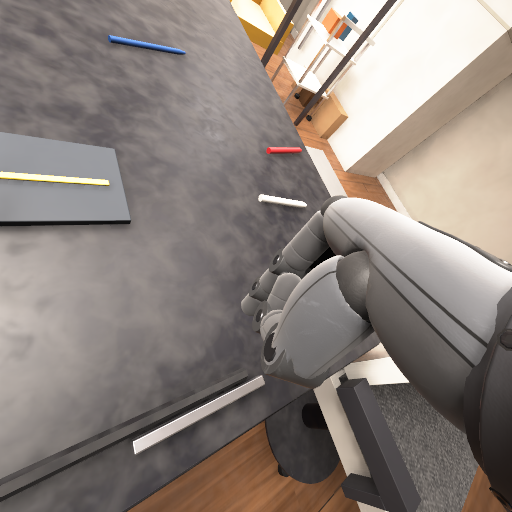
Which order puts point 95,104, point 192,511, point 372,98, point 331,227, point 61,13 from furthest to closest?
point 372,98, point 192,511, point 61,13, point 95,104, point 331,227

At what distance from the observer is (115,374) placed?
0.959ft

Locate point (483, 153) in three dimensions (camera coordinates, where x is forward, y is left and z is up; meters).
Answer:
(2.483, -2.254, 1.015)

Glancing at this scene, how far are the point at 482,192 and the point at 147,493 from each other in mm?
3402

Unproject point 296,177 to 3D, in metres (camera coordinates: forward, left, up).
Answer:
(0.707, -0.114, 0.221)

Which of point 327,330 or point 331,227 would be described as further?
point 331,227

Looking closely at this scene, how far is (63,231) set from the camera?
330mm

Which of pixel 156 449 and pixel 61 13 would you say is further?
pixel 61 13

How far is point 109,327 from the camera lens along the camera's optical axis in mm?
310

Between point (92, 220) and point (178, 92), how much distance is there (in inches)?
16.55

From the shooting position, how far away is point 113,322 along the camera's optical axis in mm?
314

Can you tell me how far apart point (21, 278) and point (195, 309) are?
0.677 feet

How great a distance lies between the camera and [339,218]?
0.108 m

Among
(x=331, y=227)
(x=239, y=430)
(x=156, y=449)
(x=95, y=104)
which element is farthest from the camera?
(x=95, y=104)

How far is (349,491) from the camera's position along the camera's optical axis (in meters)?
0.651

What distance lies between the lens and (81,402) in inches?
10.49

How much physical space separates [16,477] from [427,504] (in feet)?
2.959

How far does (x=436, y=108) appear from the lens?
7.595 ft

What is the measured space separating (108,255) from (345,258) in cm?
34.9

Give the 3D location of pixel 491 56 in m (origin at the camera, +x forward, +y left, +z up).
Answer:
(1.938, -1.821, 1.543)

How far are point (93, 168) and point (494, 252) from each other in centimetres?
336.4

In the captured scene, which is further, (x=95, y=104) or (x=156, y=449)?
(x=95, y=104)

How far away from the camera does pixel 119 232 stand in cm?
36.9
